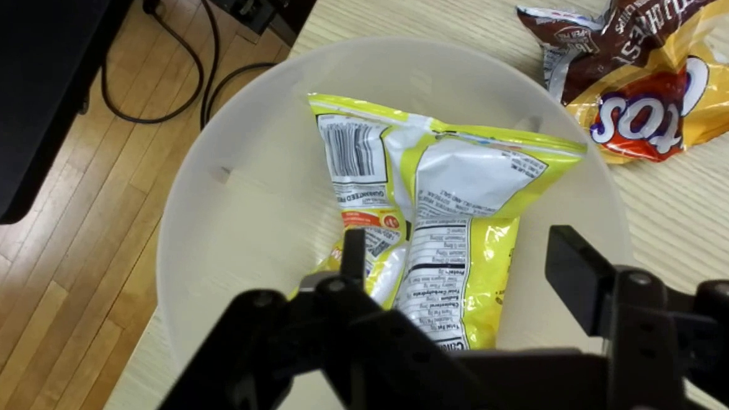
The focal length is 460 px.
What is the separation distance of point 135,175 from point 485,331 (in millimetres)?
1171

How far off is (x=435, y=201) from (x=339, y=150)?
51mm

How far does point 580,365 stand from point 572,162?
0.359 ft

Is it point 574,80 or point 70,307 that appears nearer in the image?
point 574,80

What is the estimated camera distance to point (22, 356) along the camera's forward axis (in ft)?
4.044

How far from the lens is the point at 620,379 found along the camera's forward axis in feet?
0.254

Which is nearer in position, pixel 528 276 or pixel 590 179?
pixel 590 179

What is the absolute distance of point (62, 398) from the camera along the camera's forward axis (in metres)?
1.210

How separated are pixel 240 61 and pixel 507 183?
1079 mm

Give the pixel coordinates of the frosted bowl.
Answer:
(222, 249)

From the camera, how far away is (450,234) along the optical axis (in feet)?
0.695

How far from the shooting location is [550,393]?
0.280 feet

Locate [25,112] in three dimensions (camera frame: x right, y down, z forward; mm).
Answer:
(-197, -54, 269)

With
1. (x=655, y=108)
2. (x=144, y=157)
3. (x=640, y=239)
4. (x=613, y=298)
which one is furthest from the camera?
(x=144, y=157)

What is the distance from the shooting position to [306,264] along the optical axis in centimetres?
28.4

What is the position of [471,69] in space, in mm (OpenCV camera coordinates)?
(44, -56, 187)

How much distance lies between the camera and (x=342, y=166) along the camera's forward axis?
0.217 metres

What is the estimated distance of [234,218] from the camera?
9.85 inches
